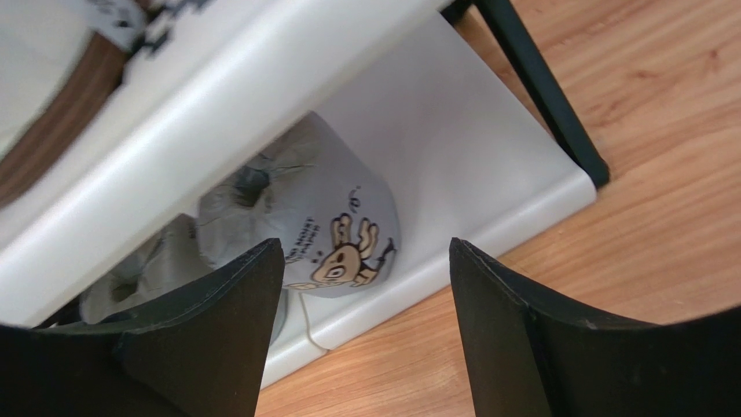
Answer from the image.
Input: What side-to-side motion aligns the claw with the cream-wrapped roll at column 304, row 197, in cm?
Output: left: 3.2 cm
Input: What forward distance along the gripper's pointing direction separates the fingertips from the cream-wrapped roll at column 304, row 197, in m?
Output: 0.048 m
